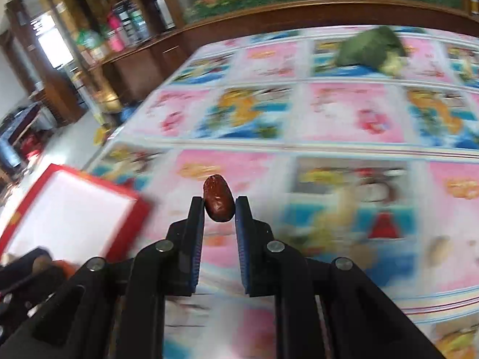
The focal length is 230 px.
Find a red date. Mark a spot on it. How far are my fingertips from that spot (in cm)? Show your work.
Where the fingertips would meet: at (219, 209), depth ≈ 12.9 cm
Red date: at (219, 203), depth ≈ 11.7 cm
Ahead = object depth - fingertip depth = 11.7 - 12.9 = -1.2 cm
Right of the fingertips ≈ 0.0 cm
Down from the fingertips ≈ -0.7 cm
Straight-line distance = √(ahead² + right² + down²) = √((-1.2)² + 0.0² + (-0.7)²) = 1.4 cm
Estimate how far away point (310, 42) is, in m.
0.38
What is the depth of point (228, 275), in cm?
15.4
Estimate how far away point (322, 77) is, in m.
0.31
